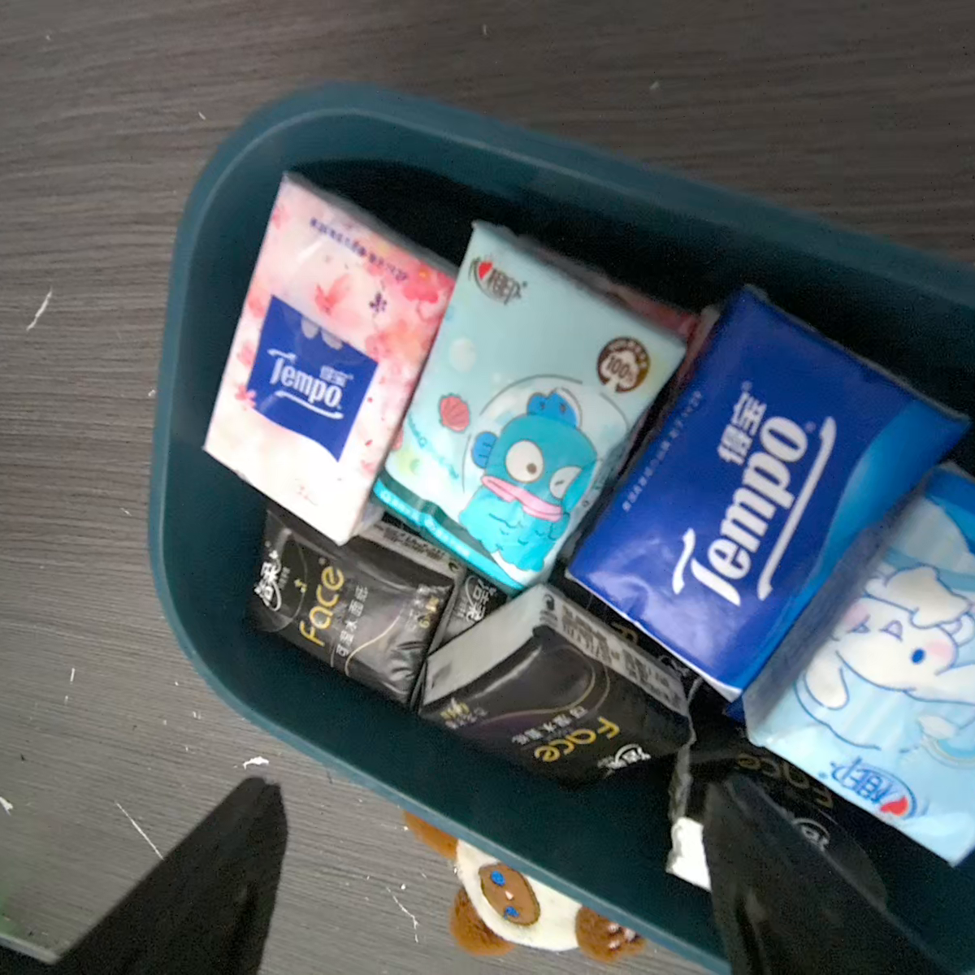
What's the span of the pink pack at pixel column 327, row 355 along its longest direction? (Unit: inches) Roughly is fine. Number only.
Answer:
3
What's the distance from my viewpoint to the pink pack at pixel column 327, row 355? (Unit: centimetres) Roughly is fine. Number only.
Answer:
13
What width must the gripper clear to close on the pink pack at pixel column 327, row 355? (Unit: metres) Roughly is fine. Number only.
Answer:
0.05
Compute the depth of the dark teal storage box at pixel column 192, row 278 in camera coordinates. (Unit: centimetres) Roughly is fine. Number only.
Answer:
13
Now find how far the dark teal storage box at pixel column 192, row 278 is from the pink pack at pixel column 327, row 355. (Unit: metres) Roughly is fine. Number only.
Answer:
0.04
